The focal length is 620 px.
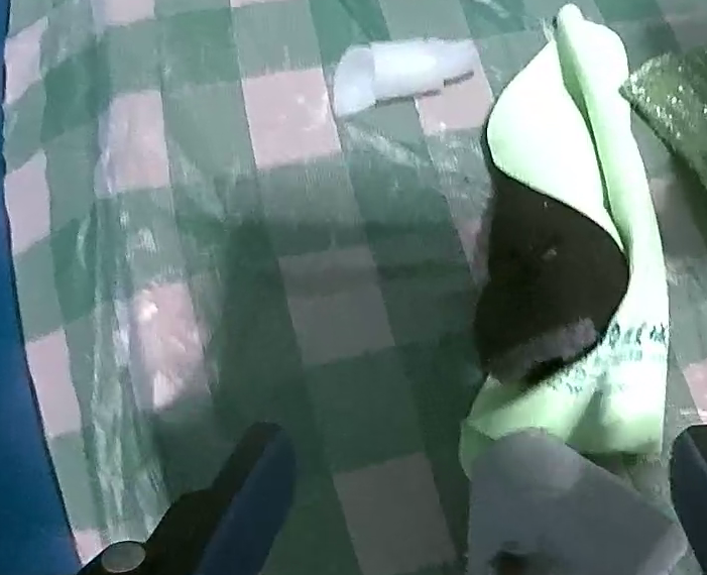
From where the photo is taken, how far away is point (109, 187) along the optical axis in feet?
0.65

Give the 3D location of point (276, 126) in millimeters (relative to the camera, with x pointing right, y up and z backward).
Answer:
(-28, 55, -209)

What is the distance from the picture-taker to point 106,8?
0.21 m

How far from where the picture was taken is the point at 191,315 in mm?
191

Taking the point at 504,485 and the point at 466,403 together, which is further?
the point at 466,403

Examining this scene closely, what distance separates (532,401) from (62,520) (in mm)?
166

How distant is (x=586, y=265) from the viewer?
0.15 meters

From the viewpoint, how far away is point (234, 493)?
92 millimetres

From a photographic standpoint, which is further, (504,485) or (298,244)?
(298,244)

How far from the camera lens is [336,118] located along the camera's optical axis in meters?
0.21

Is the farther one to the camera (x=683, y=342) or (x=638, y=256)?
(x=683, y=342)

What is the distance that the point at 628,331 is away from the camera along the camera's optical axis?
15.6cm

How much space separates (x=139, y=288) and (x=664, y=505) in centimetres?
18.1

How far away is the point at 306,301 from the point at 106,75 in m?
0.11

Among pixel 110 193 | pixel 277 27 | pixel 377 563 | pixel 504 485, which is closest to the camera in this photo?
pixel 504 485

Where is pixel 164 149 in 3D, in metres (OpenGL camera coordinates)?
(-0.066, 0.046, -0.201)

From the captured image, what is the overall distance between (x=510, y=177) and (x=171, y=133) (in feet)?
0.38

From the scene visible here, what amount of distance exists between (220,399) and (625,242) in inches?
5.08

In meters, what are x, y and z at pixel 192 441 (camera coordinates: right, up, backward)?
(-0.051, -0.047, -0.184)

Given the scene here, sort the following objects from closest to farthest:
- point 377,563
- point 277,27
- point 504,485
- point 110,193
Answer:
point 504,485
point 377,563
point 110,193
point 277,27

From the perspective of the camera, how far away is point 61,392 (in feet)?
0.66

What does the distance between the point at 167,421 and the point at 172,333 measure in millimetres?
27

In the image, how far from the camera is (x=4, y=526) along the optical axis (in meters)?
0.16
